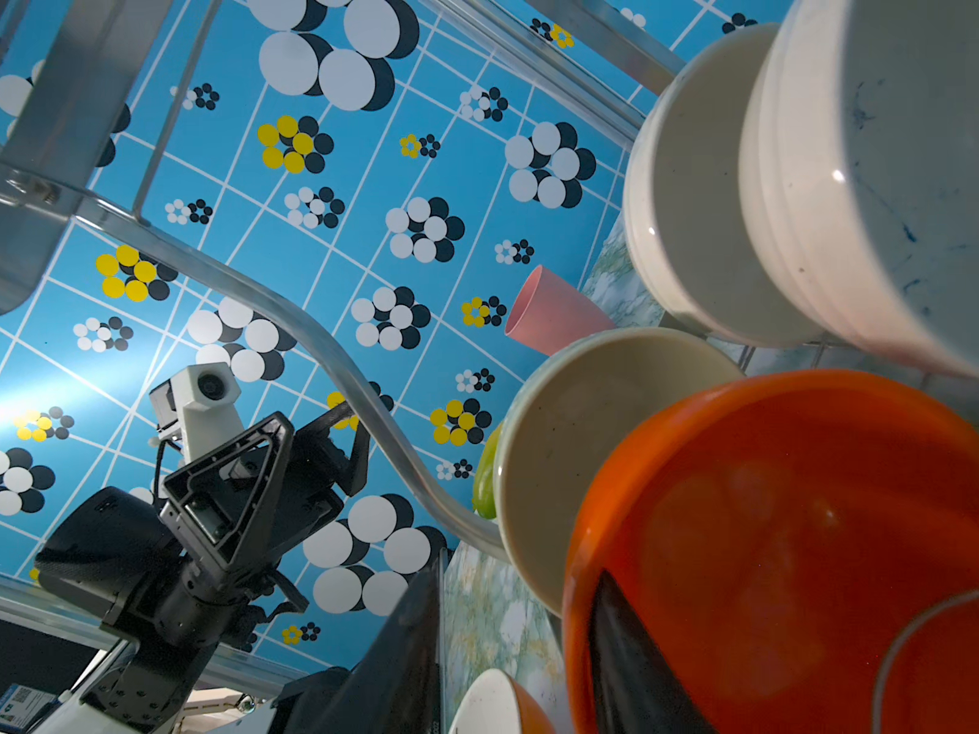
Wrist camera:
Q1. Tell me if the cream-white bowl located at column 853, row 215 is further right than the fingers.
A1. yes

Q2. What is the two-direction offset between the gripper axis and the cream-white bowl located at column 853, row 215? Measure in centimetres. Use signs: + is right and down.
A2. (7.1, -7.5)

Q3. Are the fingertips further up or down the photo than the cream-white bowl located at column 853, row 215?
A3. down

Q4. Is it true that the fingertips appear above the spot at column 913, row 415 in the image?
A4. no

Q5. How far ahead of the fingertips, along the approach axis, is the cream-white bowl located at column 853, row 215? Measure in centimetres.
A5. 2.4

